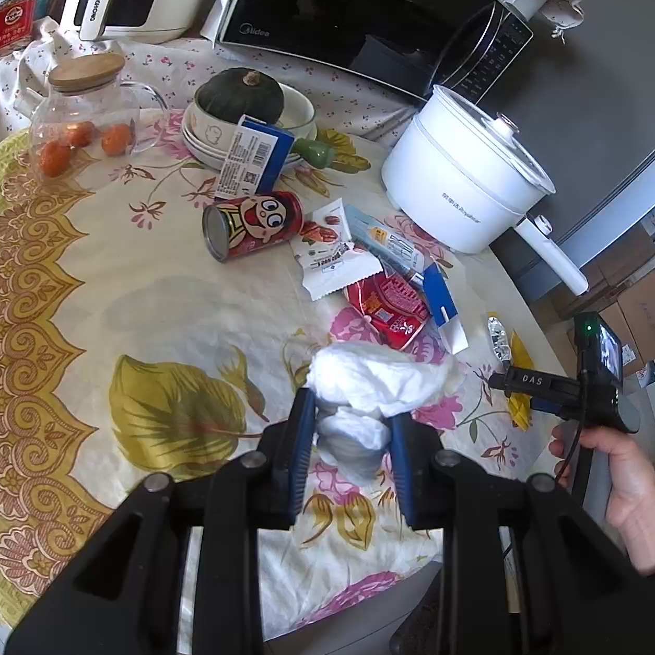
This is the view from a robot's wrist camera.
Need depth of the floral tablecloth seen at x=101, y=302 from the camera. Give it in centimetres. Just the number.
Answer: 20
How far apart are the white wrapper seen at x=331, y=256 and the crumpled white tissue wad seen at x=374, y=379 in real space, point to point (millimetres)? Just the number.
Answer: 203
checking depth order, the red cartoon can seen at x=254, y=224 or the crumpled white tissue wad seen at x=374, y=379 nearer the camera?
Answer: crumpled white tissue wad
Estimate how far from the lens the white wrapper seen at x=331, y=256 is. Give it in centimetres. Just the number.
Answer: 30
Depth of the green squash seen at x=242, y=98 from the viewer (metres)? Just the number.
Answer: 0.26
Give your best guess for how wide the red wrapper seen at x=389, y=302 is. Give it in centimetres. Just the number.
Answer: 7
